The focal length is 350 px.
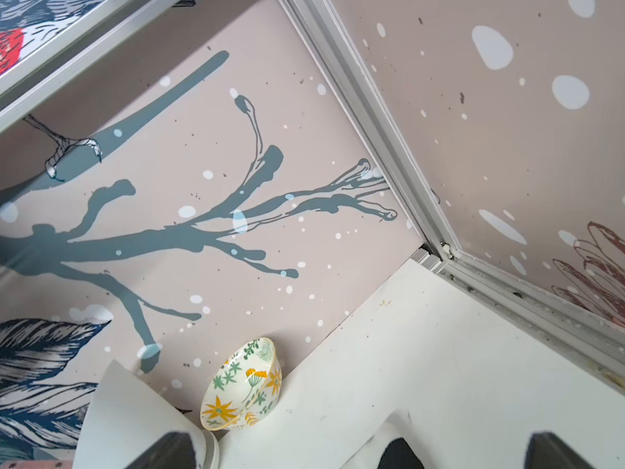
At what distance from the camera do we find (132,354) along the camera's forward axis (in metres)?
0.500

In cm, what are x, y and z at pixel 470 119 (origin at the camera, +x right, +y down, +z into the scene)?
(15.3, -10.3, 32.3)

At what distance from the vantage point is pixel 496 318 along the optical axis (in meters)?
0.354

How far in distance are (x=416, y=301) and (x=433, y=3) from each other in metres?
0.309

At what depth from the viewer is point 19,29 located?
0.385 m

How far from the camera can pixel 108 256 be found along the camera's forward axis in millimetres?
469

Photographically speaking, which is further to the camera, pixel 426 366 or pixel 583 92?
pixel 426 366

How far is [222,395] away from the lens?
49.7cm

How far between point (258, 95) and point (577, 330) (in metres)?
0.451

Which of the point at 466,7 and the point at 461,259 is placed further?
the point at 461,259

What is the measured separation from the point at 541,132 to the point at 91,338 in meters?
0.551

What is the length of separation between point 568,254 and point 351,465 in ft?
0.953

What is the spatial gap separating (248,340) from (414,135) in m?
0.360

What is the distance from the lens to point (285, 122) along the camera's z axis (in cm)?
48.0

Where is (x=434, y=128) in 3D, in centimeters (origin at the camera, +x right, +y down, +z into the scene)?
(14.0, -11.1, 38.4)

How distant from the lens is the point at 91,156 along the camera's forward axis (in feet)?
1.453

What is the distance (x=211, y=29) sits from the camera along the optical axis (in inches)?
17.21

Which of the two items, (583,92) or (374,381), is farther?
(374,381)

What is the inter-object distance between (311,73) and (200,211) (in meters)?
0.224

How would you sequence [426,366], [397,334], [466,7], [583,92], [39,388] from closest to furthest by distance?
[583,92]
[466,7]
[426,366]
[397,334]
[39,388]

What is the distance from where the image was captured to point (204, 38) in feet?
1.437

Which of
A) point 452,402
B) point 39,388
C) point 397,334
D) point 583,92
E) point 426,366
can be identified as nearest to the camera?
point 583,92

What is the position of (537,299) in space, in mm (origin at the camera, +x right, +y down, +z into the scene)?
(277, 75, 395)
